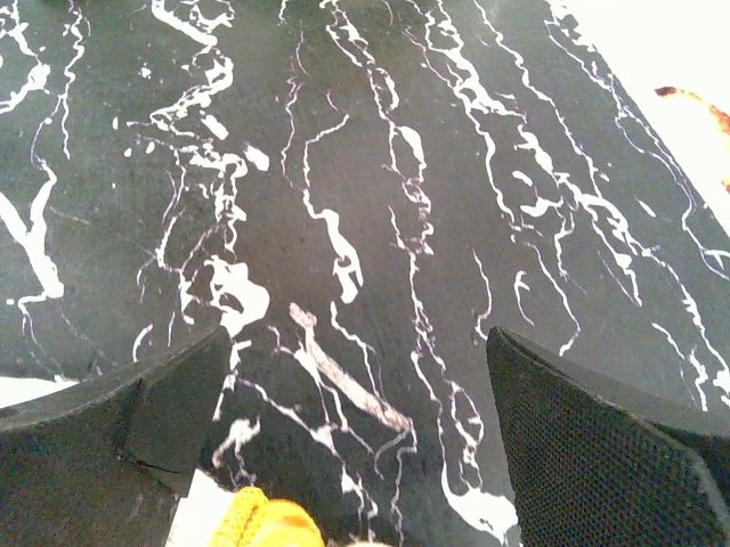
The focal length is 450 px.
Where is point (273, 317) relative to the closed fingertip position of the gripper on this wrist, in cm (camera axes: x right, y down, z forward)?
(-4.0, -0.2, 5.6)

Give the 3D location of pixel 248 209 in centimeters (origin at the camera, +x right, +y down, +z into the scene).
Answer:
(-6.0, -3.6, 23.0)

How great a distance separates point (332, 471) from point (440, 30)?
0.927ft

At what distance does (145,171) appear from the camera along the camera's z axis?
23.7cm

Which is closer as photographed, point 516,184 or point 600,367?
point 600,367

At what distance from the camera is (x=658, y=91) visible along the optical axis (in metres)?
0.338

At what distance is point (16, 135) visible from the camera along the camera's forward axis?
0.243 meters

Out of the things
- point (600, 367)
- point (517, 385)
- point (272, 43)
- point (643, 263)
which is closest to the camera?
point (517, 385)

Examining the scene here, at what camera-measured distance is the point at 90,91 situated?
0.260 meters

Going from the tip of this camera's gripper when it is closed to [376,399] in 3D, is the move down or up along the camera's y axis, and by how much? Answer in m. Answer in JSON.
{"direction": "down", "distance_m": 0.032}

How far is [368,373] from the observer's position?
0.196 metres

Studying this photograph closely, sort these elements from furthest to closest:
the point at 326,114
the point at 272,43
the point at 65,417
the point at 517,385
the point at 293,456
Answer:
1. the point at 272,43
2. the point at 326,114
3. the point at 293,456
4. the point at 517,385
5. the point at 65,417

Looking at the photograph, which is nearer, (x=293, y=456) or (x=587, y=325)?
(x=293, y=456)

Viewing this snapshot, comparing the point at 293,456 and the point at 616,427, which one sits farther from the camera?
the point at 293,456

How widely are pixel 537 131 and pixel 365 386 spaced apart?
183 millimetres

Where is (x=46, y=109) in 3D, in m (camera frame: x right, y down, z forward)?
(-0.182, -0.096, 0.252)

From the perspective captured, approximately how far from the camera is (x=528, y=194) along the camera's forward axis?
0.799ft

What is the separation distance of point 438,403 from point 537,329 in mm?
60

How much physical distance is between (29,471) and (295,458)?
0.424 ft

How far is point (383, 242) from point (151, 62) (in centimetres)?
18.9

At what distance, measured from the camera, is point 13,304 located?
7.90 inches

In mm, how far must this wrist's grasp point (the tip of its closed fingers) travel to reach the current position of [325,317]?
59

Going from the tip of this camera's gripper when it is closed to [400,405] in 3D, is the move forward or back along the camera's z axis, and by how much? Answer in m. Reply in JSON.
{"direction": "forward", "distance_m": 0.041}

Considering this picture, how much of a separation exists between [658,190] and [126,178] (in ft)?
0.960

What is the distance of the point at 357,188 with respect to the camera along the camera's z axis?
239 mm

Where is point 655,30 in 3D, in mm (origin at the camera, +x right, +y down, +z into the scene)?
(217, -187, 332)

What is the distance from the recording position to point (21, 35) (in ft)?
0.909
